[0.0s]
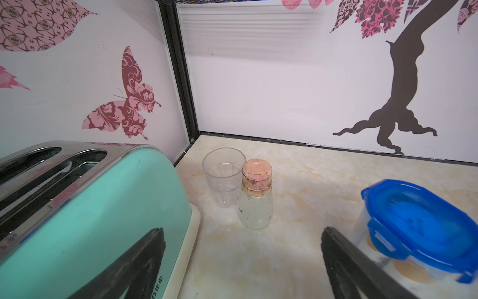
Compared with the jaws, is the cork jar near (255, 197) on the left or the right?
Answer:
right
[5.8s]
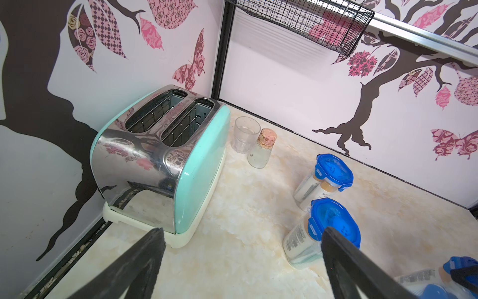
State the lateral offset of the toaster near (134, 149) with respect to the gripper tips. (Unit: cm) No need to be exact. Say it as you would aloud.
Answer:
fifteen centimetres left
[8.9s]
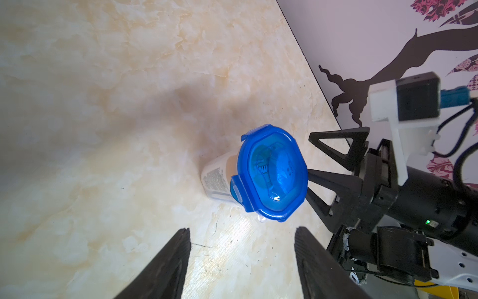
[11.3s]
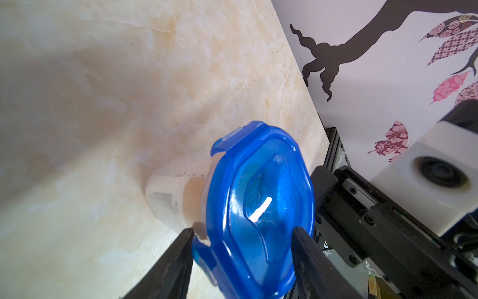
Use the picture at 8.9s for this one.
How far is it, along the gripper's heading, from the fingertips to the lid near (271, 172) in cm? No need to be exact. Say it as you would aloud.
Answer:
seven centimetres
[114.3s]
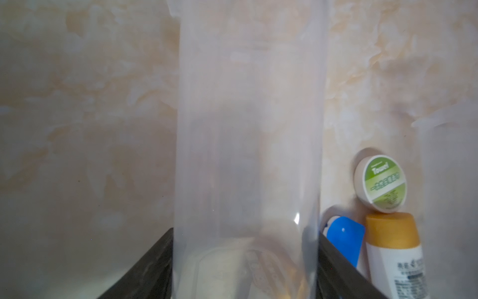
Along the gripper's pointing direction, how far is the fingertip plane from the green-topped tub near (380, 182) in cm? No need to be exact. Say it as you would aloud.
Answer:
five centimetres
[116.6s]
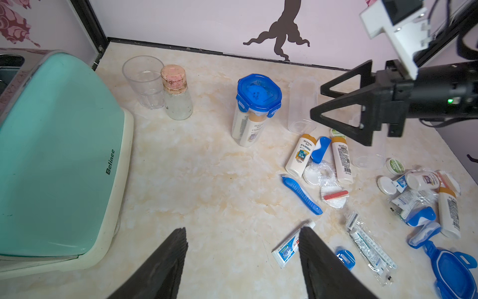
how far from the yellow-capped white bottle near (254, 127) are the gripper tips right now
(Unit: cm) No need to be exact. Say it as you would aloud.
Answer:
twenty-six centimetres
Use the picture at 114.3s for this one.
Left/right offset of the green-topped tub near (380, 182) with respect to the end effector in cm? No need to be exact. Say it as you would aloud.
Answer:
twelve centimetres right
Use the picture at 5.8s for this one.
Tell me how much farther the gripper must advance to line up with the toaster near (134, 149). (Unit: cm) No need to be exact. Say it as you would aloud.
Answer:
fifteen centimetres
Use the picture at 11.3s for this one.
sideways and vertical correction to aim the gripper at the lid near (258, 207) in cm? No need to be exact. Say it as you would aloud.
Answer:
one centimetre right; one centimetre up
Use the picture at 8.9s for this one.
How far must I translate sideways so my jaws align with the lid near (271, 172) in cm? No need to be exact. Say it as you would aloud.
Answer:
three centimetres right
